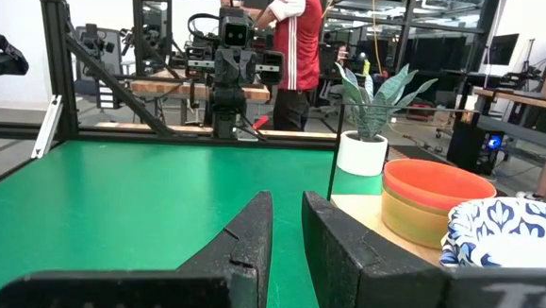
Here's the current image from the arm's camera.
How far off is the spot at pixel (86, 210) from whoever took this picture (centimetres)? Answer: 41.0 centimetres
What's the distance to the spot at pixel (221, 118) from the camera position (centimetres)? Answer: 70.6 centimetres
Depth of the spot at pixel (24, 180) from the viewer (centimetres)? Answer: 47.4 centimetres
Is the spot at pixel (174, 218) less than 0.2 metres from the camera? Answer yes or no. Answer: No
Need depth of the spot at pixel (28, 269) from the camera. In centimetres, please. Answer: 30.0 centimetres
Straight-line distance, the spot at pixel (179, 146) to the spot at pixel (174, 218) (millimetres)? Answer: 302 millimetres
